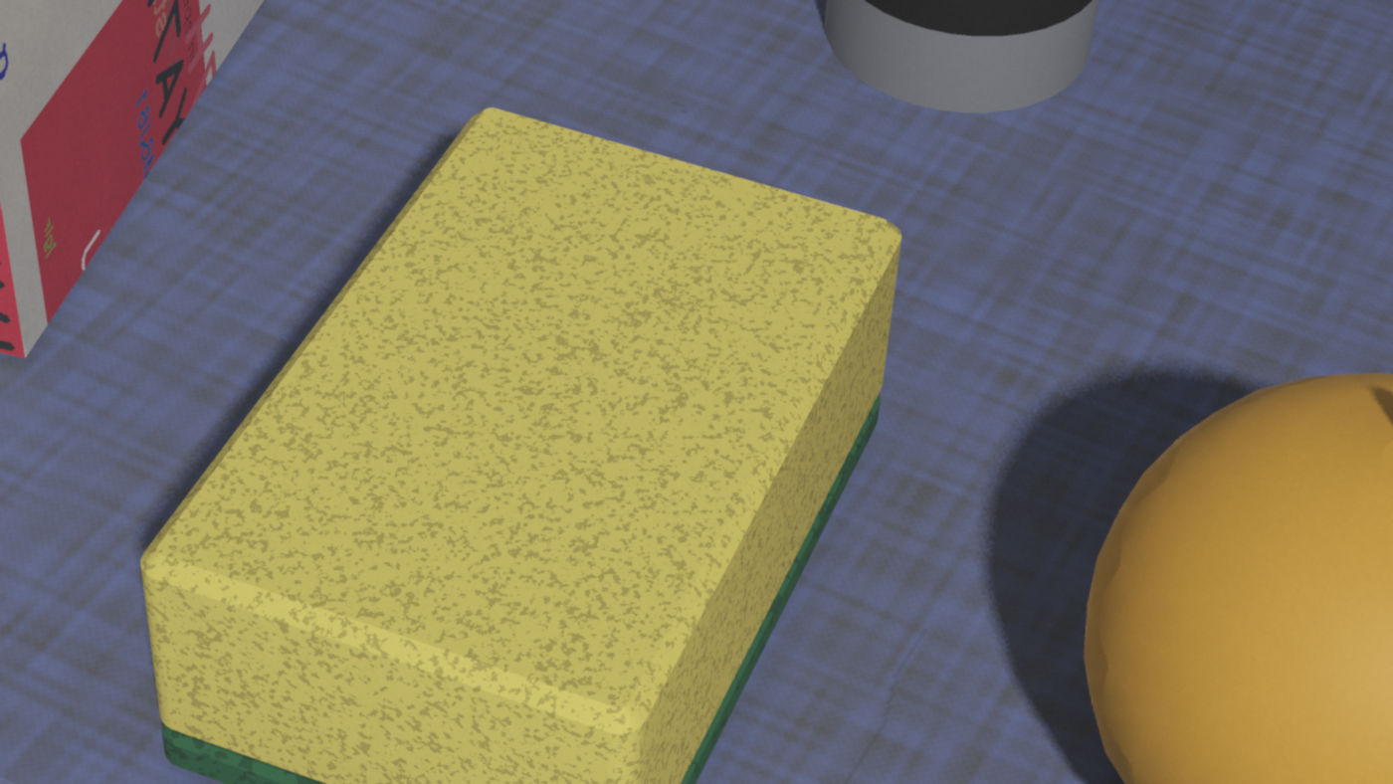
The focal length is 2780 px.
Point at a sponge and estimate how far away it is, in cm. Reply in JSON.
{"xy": [526, 479], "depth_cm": 32.7}
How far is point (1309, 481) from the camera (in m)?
0.303
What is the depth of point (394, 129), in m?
0.433
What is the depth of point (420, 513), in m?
0.322
